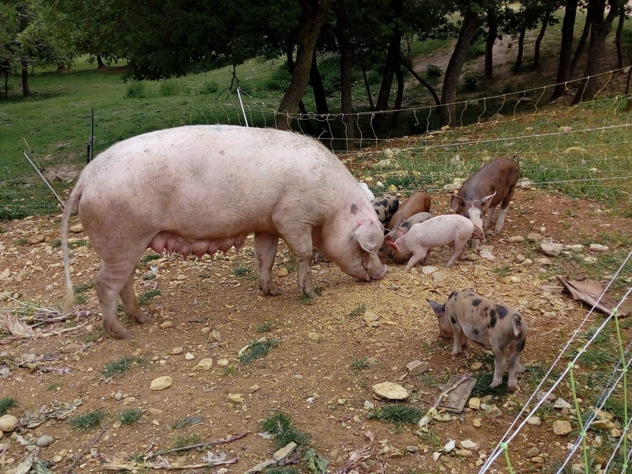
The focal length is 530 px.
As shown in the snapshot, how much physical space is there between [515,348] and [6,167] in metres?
14.2

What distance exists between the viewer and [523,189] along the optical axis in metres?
8.20

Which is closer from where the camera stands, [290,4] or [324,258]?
[324,258]

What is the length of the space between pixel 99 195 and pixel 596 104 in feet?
44.9

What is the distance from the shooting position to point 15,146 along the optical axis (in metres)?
17.0

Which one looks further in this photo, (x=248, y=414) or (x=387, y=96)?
(x=387, y=96)

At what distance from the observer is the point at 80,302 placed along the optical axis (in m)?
6.20

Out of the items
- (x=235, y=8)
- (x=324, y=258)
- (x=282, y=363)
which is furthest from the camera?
(x=235, y=8)

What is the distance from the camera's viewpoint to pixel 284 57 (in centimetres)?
3247

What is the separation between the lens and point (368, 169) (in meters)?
10.2

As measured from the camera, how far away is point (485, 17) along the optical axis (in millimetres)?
18266

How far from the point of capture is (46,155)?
15820 mm

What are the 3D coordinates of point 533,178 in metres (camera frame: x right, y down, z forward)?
(3.53, -0.95, 8.52)

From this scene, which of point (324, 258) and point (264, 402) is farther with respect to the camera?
point (324, 258)

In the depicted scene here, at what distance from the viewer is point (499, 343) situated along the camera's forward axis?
375cm

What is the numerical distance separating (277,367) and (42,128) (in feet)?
62.3

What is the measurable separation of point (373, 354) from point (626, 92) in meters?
14.2

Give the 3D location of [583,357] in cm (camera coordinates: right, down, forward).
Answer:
(211, 95, 416)

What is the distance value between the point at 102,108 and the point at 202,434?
22.2 m

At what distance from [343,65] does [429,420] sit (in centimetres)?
1176

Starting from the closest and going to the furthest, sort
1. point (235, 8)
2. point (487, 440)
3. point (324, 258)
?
point (487, 440)
point (324, 258)
point (235, 8)

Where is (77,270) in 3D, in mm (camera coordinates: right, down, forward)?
(-3269, 458, 7203)

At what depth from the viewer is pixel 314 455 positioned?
3482 mm
